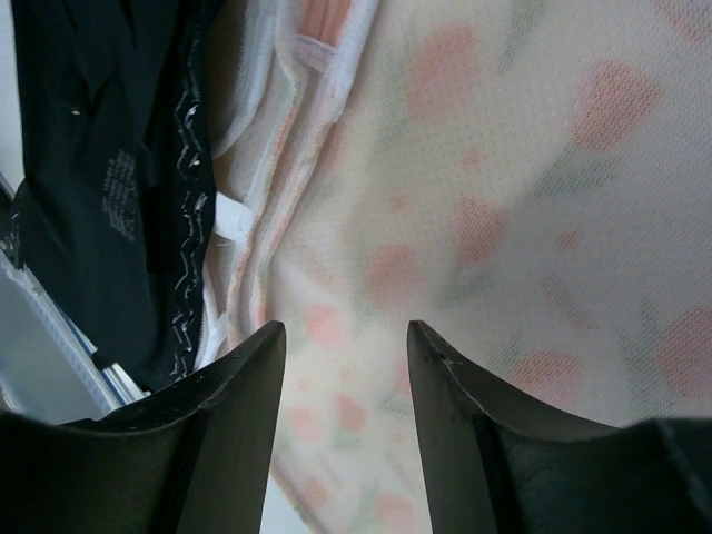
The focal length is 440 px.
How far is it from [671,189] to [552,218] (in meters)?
0.029

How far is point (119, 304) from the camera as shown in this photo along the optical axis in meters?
0.235

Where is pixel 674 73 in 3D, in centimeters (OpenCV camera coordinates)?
(7.4, -4.5, 10.0)

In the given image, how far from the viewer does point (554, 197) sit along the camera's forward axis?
0.124m

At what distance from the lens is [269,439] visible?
12.1 cm

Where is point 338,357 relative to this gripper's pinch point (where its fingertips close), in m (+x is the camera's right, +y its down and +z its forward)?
(-0.004, 0.020, 0.054)

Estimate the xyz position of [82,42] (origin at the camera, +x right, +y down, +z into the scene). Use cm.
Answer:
(-11.0, -9.2, 17.3)

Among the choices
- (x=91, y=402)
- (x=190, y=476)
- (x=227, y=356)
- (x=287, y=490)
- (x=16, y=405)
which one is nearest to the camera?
(x=190, y=476)

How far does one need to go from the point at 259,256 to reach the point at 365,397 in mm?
81

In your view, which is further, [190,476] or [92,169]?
[92,169]

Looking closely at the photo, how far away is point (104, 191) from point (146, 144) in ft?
0.156

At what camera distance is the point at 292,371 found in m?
0.228

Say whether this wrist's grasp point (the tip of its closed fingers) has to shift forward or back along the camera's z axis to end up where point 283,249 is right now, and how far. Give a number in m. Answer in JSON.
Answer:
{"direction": "forward", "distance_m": 0.046}

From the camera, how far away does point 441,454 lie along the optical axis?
97mm

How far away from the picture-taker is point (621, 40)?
10.3 cm

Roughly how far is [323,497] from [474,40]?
0.802ft

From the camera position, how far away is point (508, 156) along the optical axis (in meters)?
0.128

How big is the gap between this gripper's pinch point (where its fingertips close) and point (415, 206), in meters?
0.049

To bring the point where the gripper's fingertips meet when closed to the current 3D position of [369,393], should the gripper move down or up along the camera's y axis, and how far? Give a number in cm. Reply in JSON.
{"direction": "down", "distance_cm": 3.6}

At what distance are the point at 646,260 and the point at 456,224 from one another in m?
0.055

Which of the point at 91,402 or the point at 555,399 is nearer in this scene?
the point at 555,399

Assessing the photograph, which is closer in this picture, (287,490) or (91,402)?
(287,490)

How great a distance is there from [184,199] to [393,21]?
0.353ft

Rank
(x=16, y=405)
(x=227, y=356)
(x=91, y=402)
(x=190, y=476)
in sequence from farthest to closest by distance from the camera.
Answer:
(x=16, y=405) > (x=91, y=402) > (x=227, y=356) > (x=190, y=476)

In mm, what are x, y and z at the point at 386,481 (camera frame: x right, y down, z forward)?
(15, 104, 215)

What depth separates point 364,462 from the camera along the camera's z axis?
22.0cm

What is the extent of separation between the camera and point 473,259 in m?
0.146
